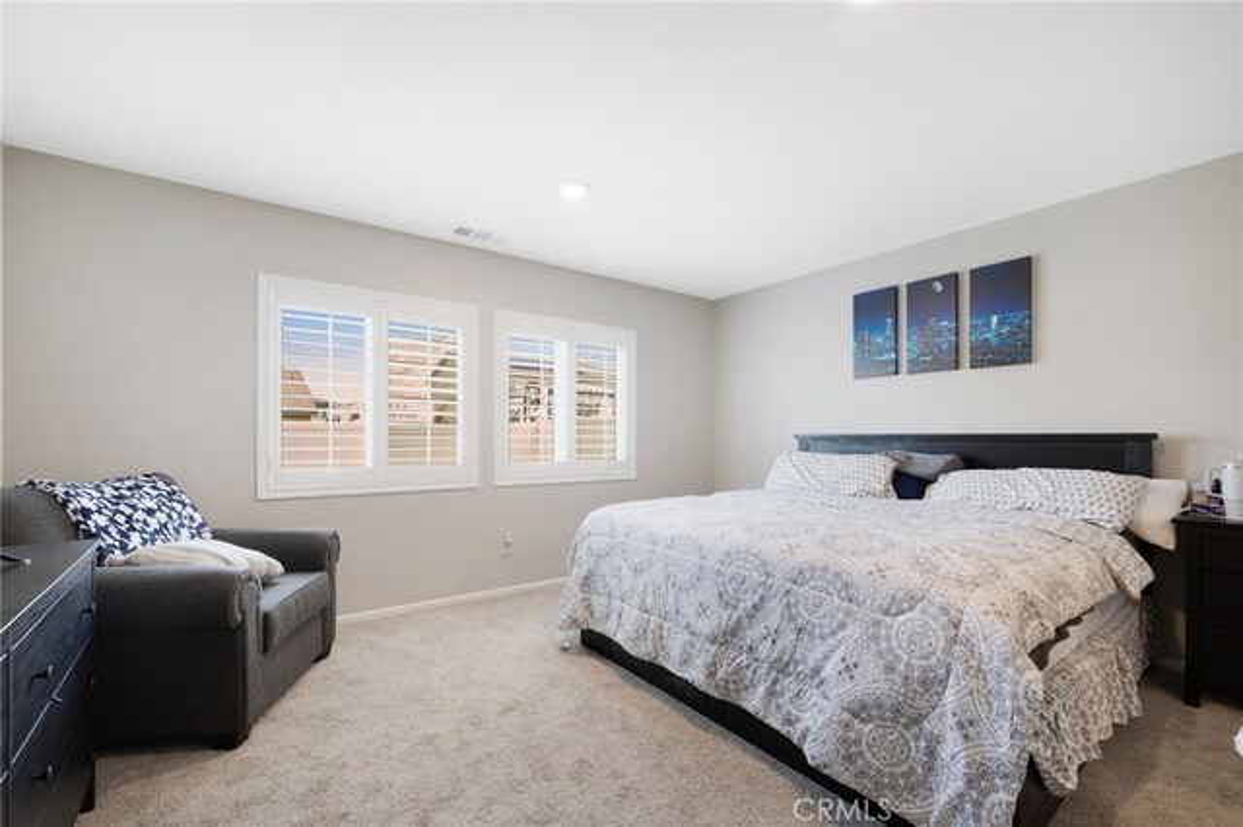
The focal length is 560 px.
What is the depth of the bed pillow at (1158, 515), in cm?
255.7
